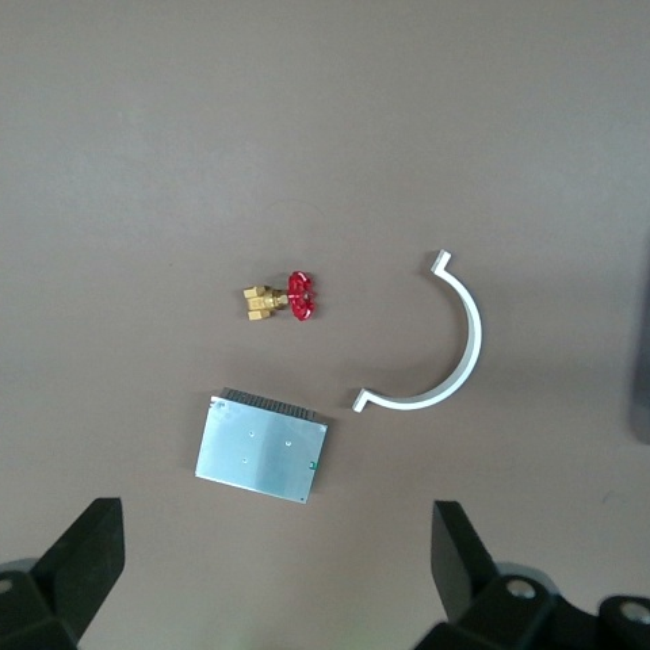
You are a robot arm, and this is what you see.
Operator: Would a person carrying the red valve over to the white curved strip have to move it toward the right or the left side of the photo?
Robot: Right
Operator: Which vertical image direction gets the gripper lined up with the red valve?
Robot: Up
